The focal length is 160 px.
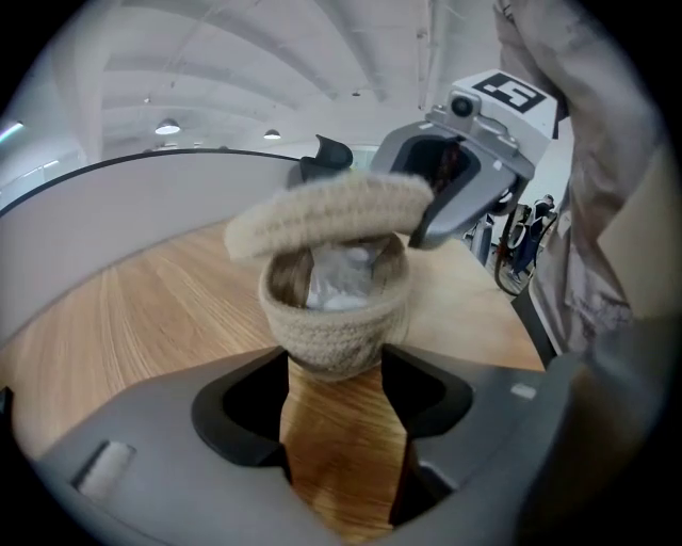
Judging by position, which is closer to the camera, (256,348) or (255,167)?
(256,348)

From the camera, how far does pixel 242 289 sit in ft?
0.63

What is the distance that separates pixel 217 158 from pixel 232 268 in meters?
0.47

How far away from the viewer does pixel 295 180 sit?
808 millimetres

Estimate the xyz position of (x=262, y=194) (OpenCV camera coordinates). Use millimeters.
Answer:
(-332, -339, 635)

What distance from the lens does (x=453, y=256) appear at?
36.1cm

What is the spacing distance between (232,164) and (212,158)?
0.09 metres

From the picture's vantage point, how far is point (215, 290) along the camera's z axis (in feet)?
0.60

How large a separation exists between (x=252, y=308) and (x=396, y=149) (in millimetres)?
204

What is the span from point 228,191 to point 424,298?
2.212 ft

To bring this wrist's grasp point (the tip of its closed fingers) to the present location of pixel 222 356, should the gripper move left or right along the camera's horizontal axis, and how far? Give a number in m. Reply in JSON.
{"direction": "left", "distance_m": 0.108}

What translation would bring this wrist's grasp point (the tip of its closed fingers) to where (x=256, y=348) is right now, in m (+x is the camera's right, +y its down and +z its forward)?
(-0.080, 0.015, 0.016)

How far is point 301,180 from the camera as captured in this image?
2.772 feet

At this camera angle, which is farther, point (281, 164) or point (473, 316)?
point (281, 164)

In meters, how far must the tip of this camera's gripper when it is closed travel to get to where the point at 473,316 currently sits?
0.19

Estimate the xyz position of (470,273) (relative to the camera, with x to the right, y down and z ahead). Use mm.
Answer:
(283, 5, 286)

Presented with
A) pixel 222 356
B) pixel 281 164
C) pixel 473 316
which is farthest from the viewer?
pixel 281 164

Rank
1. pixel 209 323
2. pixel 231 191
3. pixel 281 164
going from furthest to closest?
pixel 281 164 → pixel 231 191 → pixel 209 323

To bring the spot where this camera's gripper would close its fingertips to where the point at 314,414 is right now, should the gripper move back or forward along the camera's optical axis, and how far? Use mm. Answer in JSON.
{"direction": "back", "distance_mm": 24}

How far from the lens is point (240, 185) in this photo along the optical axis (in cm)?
51.9

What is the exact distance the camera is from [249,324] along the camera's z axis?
0.481ft

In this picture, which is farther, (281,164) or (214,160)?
(281,164)

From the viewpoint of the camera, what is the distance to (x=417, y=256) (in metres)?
0.34

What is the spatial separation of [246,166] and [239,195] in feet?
0.40

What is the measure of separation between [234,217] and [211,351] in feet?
1.92

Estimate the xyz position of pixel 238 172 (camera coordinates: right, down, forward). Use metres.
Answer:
(-0.374, -0.372, 0.491)

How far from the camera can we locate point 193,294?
0.17 metres
